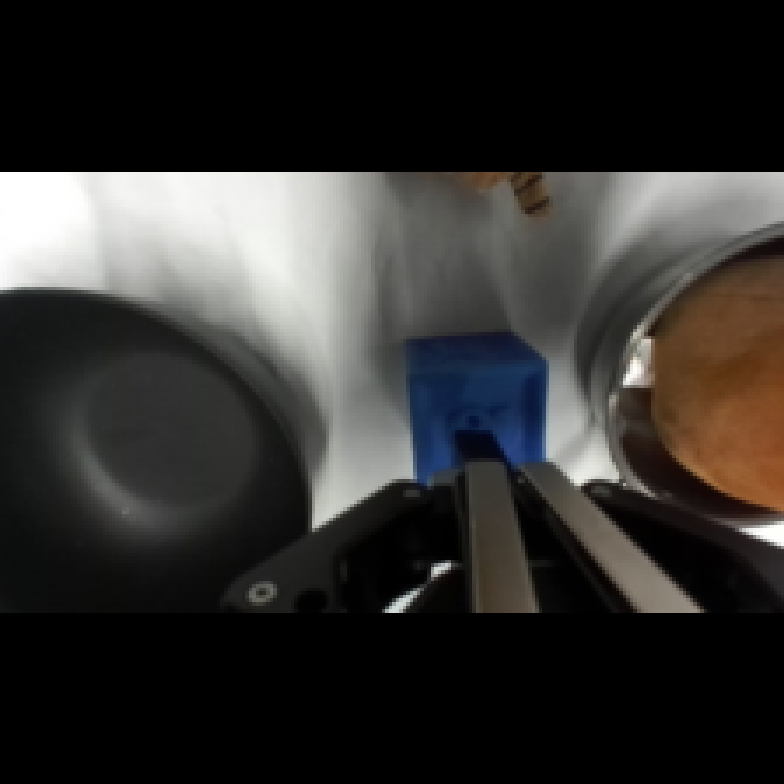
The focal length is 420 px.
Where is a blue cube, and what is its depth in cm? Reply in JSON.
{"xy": [495, 386], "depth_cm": 17.1}
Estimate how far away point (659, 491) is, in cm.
19.5
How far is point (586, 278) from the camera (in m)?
0.202
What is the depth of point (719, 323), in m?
0.166
